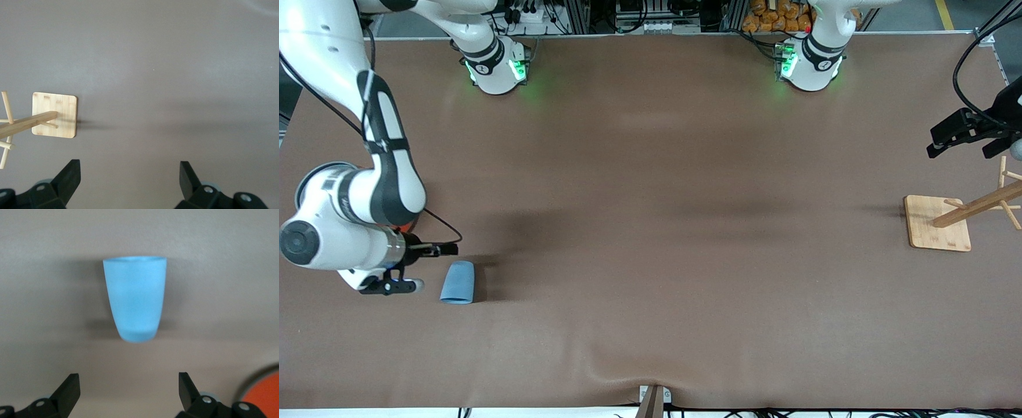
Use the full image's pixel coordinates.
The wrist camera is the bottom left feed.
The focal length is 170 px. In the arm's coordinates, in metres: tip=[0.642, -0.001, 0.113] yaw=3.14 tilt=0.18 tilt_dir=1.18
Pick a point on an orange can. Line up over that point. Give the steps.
Orange can: pixel (261, 392)
Going straight down, the gripper lands at: (135, 343)
Gap right in the picture ≈ 0.192 m
Gap up in the picture ≈ -0.090 m
Picture right, in the arm's axes = (cos(yaw), sin(yaw)) = (cos(3.14), sin(3.14)) = (-1.000, 0.002)
Picture up, in the arm's axes = (-sin(yaw), cos(yaw)) = (-0.002, -1.000)
Move = gap right × picture right + gap up × picture up = 0.192 × (-1.000, 0.002) + (-0.090) × (-0.002, -1.000) = (-0.192, 0.090) m
Goal = tip + move = (0.642, -0.001) + (-0.192, 0.090) = (0.450, 0.089) m
Distance to move = √((-0.192)² + 0.090²) = 0.212 m
Lined up already (within 0.02 m)? 0.212 ≥ 0.02, so no
